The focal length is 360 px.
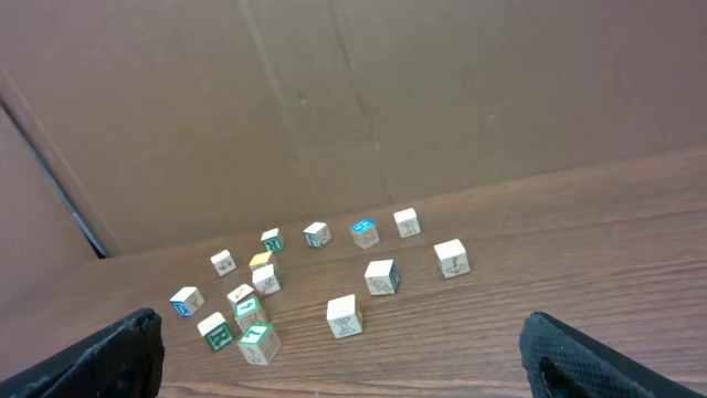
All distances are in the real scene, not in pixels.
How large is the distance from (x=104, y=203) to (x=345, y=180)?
26.24 inches

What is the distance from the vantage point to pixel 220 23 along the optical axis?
600 mm

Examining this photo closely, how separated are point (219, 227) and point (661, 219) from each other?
0.77 m

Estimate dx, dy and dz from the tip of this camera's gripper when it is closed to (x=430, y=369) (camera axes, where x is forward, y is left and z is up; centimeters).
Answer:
(21.4, -6.9, -11.4)

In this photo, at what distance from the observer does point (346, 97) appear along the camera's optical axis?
1.949ft

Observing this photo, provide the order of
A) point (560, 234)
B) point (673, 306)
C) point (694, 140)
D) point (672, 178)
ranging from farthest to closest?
point (694, 140) → point (672, 178) → point (560, 234) → point (673, 306)

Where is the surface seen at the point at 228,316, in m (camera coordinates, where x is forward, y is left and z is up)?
(0.488, 0.167, -0.163)

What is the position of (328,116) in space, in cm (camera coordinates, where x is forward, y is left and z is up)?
(61.6, 3.7, 13.9)

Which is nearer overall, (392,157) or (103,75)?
(392,157)

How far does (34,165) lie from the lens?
93.1cm

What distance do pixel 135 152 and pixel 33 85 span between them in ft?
0.91

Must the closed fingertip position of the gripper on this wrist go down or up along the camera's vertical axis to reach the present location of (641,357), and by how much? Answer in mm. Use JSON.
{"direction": "down", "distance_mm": 82}

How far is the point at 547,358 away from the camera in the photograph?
0.271ft

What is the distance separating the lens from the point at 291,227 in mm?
704

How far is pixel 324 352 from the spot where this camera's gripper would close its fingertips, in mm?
303

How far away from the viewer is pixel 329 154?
0.65 m

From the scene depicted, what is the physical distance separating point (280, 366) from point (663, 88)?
59.3cm

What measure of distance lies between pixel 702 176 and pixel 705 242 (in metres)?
0.14

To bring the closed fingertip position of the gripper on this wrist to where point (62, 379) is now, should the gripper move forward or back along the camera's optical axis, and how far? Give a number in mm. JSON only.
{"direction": "back", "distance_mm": 32}

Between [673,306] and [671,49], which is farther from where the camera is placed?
[671,49]

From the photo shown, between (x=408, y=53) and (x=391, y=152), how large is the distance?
15.9 cm

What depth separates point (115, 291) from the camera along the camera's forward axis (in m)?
0.70

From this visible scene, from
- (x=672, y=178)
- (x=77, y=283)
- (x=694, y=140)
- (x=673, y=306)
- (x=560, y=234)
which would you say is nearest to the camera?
(x=673, y=306)

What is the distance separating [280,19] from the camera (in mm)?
569

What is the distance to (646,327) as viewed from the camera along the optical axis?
0.28m

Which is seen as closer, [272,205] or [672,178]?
[672,178]

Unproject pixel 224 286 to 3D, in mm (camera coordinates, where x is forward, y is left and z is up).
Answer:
(572, 201, -143)
